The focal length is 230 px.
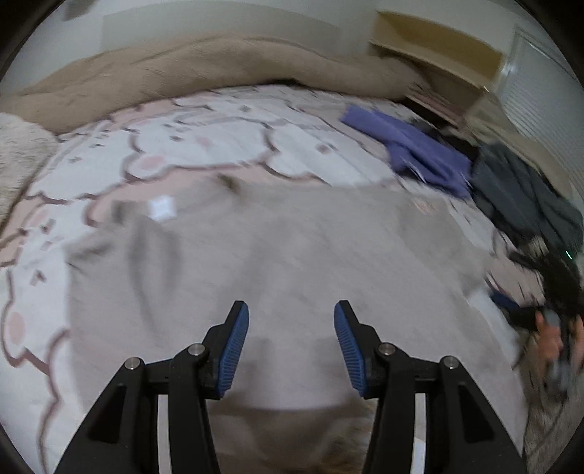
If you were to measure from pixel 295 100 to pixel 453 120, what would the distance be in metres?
0.814

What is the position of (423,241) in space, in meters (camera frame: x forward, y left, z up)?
(0.274, -0.188, 0.011)

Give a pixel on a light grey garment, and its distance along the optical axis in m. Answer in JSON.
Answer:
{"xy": [292, 248], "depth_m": 0.226}

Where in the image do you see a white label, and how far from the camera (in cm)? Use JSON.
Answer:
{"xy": [162, 208], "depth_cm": 22.9}

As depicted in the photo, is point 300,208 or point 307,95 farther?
point 307,95

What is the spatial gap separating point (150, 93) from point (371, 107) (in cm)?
78.5

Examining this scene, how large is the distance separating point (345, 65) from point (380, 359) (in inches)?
41.16

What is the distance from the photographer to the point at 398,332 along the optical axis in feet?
0.604

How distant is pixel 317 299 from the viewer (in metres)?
0.194

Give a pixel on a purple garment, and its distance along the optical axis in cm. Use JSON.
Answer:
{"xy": [420, 146], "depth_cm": 46.4}

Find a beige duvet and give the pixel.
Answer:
(183, 69)

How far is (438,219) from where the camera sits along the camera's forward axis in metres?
0.319

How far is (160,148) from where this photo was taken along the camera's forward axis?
1.026ft

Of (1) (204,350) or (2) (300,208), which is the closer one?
(1) (204,350)

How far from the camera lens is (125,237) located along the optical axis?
0.637 ft

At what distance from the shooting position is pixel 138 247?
191 millimetres

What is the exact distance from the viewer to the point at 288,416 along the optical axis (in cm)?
12.8

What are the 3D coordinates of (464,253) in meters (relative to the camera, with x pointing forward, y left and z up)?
(0.279, -0.279, -0.006)

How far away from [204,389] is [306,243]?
18.6 cm

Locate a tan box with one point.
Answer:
[438, 47]

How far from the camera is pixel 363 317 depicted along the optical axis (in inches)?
7.46

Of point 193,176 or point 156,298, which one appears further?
point 193,176
